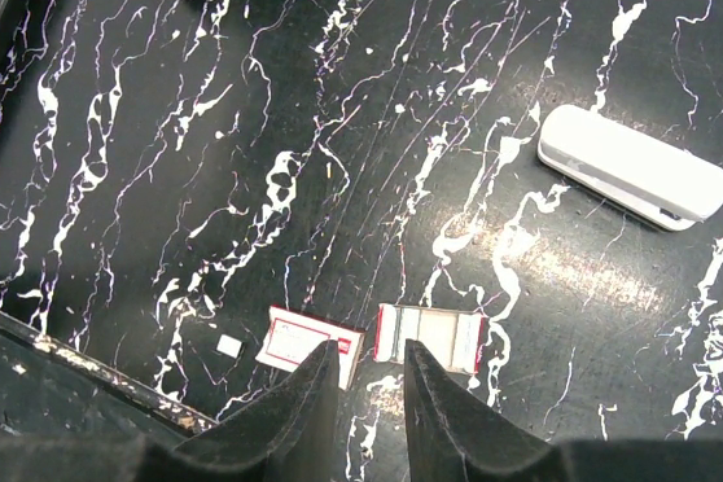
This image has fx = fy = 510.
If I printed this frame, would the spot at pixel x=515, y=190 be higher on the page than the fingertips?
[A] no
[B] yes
B
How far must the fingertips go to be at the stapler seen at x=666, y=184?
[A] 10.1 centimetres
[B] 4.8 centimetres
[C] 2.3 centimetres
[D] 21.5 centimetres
D
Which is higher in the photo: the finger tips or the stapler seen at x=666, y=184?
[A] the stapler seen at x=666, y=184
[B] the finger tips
A
